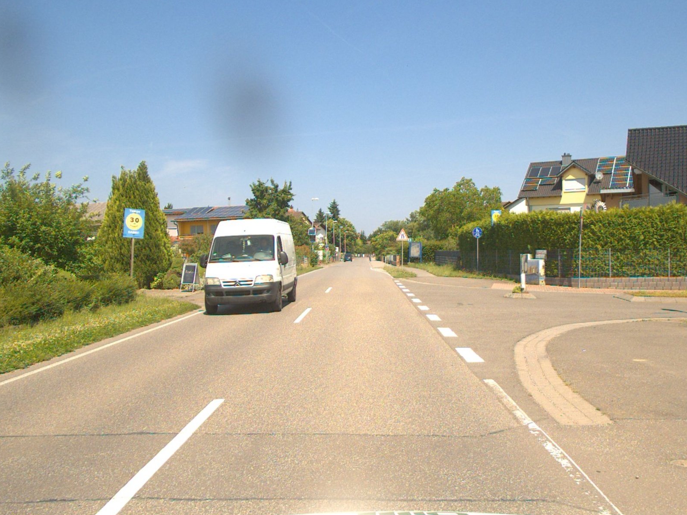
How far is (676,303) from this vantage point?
861 inches

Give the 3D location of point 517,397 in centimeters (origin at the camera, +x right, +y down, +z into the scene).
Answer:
(185, 142, 734)

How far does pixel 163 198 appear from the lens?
1327 inches

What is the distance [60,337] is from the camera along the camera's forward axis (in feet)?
40.2

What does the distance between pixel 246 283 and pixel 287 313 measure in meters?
1.56

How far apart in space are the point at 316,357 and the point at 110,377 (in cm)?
285

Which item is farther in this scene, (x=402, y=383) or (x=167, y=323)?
(x=167, y=323)

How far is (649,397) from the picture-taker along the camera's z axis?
709 cm

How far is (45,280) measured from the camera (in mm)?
15938

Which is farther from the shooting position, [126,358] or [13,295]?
[13,295]

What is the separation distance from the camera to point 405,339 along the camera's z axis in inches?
485

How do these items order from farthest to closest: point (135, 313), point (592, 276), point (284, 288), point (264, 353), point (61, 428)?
point (592, 276)
point (284, 288)
point (135, 313)
point (264, 353)
point (61, 428)

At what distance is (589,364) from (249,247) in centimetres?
1260

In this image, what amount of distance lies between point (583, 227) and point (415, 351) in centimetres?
2247

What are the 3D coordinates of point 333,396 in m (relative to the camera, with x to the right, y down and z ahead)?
(-0.11, 1.41, 7.43)

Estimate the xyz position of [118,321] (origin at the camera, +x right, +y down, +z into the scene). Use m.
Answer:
(-4.79, 1.30, 15.12)

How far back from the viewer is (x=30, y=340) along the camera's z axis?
38.4ft

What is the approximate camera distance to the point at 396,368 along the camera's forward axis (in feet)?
30.4

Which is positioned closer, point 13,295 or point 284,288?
point 13,295

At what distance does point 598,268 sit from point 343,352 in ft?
75.6

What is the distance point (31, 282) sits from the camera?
15.2 metres

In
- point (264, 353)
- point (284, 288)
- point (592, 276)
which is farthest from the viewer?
point (592, 276)

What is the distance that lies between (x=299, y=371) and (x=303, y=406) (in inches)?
81.2
